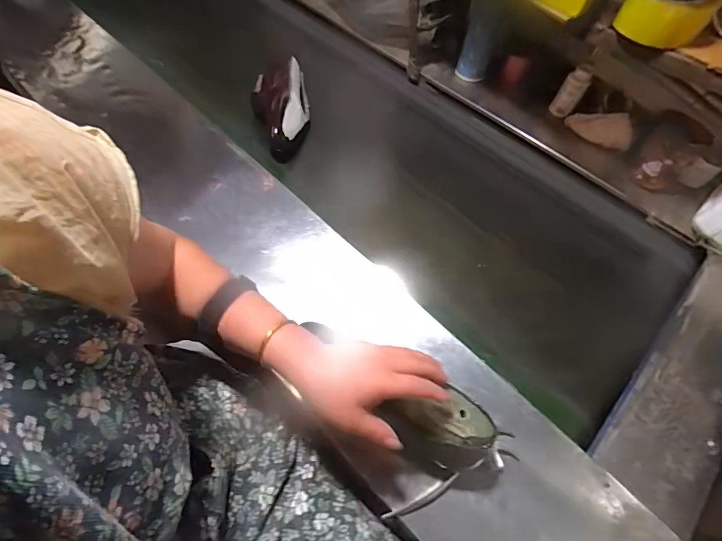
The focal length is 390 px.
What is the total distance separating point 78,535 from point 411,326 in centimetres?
44.2

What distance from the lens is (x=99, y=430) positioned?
220 mm

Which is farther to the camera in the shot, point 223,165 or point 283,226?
point 223,165

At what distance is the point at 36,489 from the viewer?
0.553ft

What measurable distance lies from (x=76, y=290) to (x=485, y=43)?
916 millimetres

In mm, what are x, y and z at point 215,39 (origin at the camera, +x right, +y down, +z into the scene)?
(-459, -726, 1226)

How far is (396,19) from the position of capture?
94.7 centimetres

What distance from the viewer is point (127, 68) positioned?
0.867 meters

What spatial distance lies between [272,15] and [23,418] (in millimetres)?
1129

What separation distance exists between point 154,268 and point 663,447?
663 mm

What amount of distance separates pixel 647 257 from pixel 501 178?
0.311 metres

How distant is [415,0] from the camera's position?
31.63 inches

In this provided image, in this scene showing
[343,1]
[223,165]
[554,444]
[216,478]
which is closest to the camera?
[216,478]

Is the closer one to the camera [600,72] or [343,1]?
[600,72]

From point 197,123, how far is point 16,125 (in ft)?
2.146

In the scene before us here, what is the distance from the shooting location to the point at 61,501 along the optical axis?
17.8 cm

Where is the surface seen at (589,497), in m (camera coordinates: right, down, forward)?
(0.278, 0.277, 0.476)

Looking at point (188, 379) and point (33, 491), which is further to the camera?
point (188, 379)

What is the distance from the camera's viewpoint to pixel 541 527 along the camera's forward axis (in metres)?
0.463

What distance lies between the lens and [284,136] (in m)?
0.750

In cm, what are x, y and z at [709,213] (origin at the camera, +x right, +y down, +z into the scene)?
(61.3, -10.0, 68.7)

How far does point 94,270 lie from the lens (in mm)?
207

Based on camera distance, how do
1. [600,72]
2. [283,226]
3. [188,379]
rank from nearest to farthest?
[188,379] → [283,226] → [600,72]
